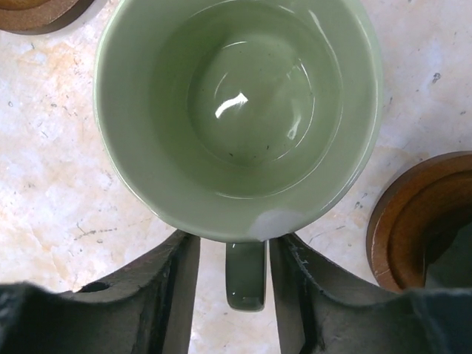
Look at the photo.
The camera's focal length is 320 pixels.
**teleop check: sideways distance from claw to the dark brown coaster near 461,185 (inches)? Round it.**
5 in to the right

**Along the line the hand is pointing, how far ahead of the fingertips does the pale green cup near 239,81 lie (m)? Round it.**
0.06 m

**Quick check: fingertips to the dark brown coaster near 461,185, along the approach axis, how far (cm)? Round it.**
3 cm

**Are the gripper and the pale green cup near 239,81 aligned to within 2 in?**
yes

